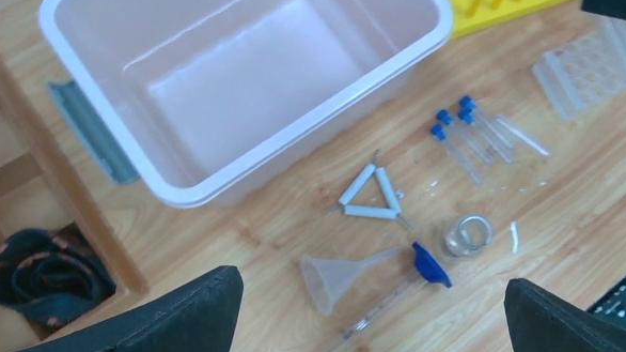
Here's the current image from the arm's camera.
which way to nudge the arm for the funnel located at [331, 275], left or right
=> left
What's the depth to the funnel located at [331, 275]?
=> 458mm
